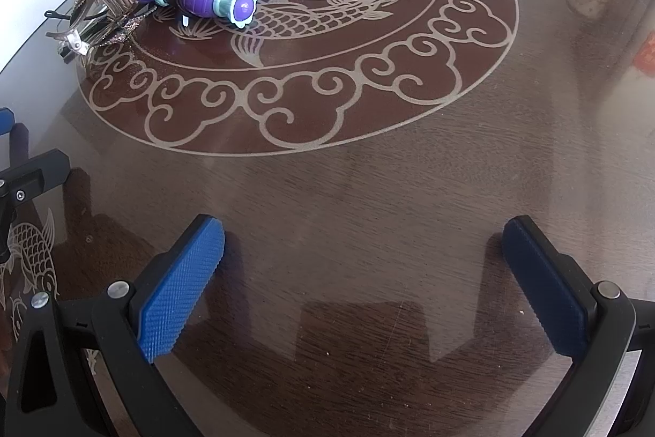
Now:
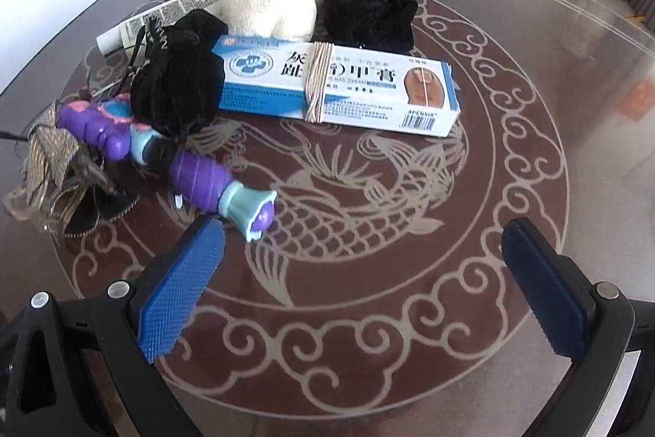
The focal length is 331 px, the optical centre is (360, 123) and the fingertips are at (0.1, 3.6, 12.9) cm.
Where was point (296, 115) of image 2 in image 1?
out of view
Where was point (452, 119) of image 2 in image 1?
out of view
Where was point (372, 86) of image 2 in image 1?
out of view
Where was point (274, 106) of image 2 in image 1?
out of view
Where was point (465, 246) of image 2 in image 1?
[413, 27]
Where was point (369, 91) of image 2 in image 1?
out of view
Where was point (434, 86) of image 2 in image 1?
out of view
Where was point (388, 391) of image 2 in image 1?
[340, 127]
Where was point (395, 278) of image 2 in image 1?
[349, 44]
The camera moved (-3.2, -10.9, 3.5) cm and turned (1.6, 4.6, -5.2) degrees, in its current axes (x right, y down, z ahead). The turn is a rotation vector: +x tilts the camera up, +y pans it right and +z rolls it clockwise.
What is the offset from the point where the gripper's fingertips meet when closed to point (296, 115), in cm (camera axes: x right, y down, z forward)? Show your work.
In image 1: out of view, so can't triangulate
Estimated depth ≈ 17.7 cm
Right of the camera = (x − centre x) × depth / focal length = (296 − 360) × 17.7 / 331 = -3.4 cm
Down from the camera = (y − centre y) × depth / focal length = (115 − 123) × 17.7 / 331 = -0.4 cm
Offset = (right, down, depth) − fingertips = (-3.4, -0.4, 17.7) − (0.1, 3.6, 12.9) = (-3.5, -4.0, 4.8) cm
If I closed now, would that point be between the fingertips? no
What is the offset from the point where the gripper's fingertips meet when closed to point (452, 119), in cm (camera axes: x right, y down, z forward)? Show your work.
In image 1: out of view, so can't triangulate
Estimated depth ≈ 17.5 cm
Right of the camera = (x − centre x) × depth / focal length = (452 − 360) × 17.5 / 331 = 4.9 cm
Down from the camera = (y − centre y) × depth / focal length = (119 − 123) × 17.5 / 331 = -0.2 cm
Offset = (right, down, depth) − fingertips = (4.9, -0.2, 17.5) − (0.1, 3.6, 12.9) = (4.8, -3.8, 4.6) cm
If I closed now, would that point be between the fingertips? no
